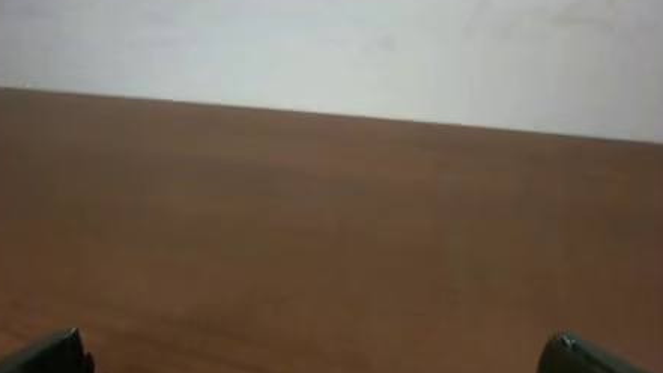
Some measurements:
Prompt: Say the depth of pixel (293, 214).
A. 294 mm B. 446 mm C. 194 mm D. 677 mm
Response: B

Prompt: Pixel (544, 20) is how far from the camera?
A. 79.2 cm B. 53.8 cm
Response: B

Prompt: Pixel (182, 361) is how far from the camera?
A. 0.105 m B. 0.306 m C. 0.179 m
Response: B

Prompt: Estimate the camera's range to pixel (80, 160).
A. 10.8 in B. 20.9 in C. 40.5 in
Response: B

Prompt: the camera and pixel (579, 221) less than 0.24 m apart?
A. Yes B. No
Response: B

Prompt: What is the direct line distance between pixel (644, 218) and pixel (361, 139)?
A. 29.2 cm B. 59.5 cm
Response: A

